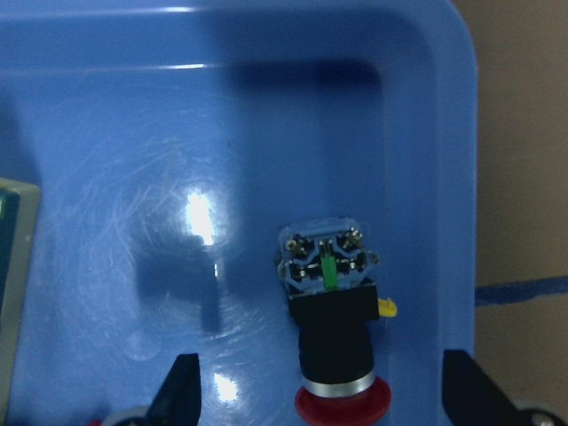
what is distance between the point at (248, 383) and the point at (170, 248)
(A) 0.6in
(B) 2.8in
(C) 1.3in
(B)
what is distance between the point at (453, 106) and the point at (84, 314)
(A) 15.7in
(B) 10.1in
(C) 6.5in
(C)
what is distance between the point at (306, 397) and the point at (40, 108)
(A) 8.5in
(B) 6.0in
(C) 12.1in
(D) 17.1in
(B)
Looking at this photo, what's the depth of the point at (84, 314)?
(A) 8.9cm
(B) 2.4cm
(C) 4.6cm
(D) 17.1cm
(D)
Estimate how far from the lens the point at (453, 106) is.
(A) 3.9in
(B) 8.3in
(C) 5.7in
(C)
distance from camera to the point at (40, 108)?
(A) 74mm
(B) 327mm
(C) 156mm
(C)
